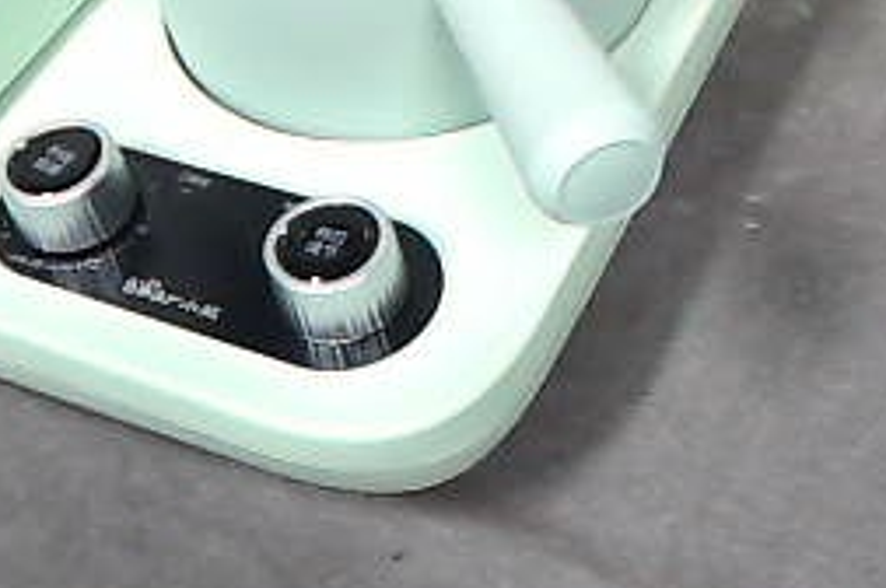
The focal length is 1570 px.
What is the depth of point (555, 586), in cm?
39.2
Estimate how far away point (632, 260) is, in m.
0.459
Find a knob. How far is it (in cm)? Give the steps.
Position in the image: (71, 187)
Opposite edges: (38, 130), (96, 246)
Size in pixels = sqrt((96 - 38)**2 + (246 - 130)**2) = 130 px
True size ~ 3.7 cm
Depth = focal length * true size / size in pixels = 1570 * 3.7 / 130 = 44.7 cm
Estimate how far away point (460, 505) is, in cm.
41.3
